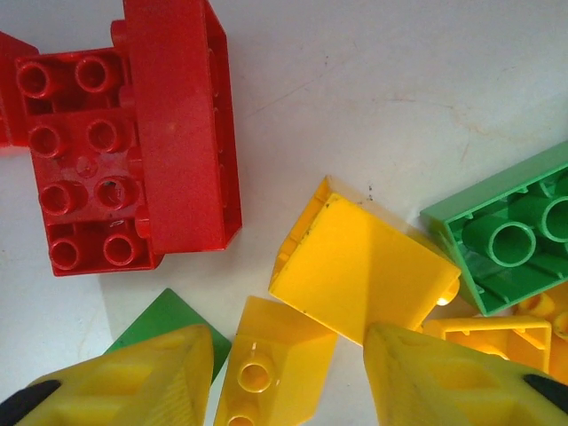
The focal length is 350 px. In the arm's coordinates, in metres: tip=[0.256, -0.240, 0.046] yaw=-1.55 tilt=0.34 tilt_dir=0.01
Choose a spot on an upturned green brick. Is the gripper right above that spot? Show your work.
Upturned green brick: pixel (515, 235)
Going straight down, the gripper lands at: (290, 334)
Offset right in the image ≈ 0.066 m
Offset up in the image ≈ 0.027 m
Image right, in the arm's axes = (cos(yaw), sin(yaw)) = (cos(-1.55), sin(-1.55)) = (0.021, -1.000)
Image up, in the arm's axes = (-sin(yaw), cos(yaw)) = (1.000, 0.021)
Move = offset right × image right + offset up × image up = 0.066 × (0.021, -1.000) + 0.027 × (1.000, 0.021) = (0.028, -0.065) m
Goal = tip + move = (0.256, -0.240) + (0.028, -0.065) = (0.284, -0.305) m
Length of the move = √(0.028² + (-0.065)²) = 0.071 m
Lined up (within 0.02 m)? 0.071 ≥ 0.02, so no
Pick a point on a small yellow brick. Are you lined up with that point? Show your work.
Small yellow brick: pixel (266, 373)
Going straight down, the gripper lands at: (290, 334)
Offset right in the image ≈ -0.006 m
Offset up in the image ≈ -0.008 m
Image right, in the arm's axes = (cos(yaw), sin(yaw)) = (cos(-1.55), sin(-1.55)) = (0.021, -1.000)
Image up, in the arm's axes = (-sin(yaw), cos(yaw)) = (1.000, 0.021)
Move = offset right × image right + offset up × image up = -0.006 × (0.021, -1.000) + (-0.008) × (1.000, 0.021) = (-0.008, 0.006) m
Goal = tip + move = (0.256, -0.240) + (-0.008, 0.006) = (0.248, -0.234) m
Length of the move = √((-0.008)² + 0.006²) = 0.010 m
Lined up (within 0.02 m)? 0.010 < 0.02, so yes
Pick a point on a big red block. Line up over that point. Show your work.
Big red block: pixel (177, 124)
Going straight down, the gripper lands at: (290, 334)
Offset right in the image ≈ -0.026 m
Offset up in the image ≈ 0.058 m
Image right, in the arm's axes = (cos(yaw), sin(yaw)) = (cos(-1.55), sin(-1.55)) = (0.021, -1.000)
Image up, in the arm's axes = (-sin(yaw), cos(yaw)) = (1.000, 0.021)
Move = offset right × image right + offset up × image up = -0.026 × (0.021, -1.000) + 0.058 × (1.000, 0.021) = (0.057, 0.027) m
Goal = tip + move = (0.256, -0.240) + (0.057, 0.027) = (0.313, -0.213) m
Length of the move = √(0.057² + 0.027²) = 0.063 m
Already lined up (within 0.02 m)? 0.063 ≥ 0.02, so no
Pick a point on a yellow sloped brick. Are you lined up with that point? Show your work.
Yellow sloped brick: pixel (359, 275)
Going straight down, the gripper lands at: (290, 334)
Offset right in the image ≈ 0.018 m
Offset up in the image ≈ 0.019 m
Image right, in the arm's axes = (cos(yaw), sin(yaw)) = (cos(-1.55), sin(-1.55)) = (0.021, -1.000)
Image up, in the arm's axes = (-sin(yaw), cos(yaw)) = (1.000, 0.021)
Move = offset right × image right + offset up × image up = 0.018 × (0.021, -1.000) + 0.019 × (1.000, 0.021) = (0.019, -0.018) m
Goal = tip + move = (0.256, -0.240) + (0.019, -0.018) = (0.275, -0.258) m
Length of the move = √(0.019² + (-0.018)²) = 0.026 m
Lined up (within 0.02 m)? 0.026 ≥ 0.02, so no
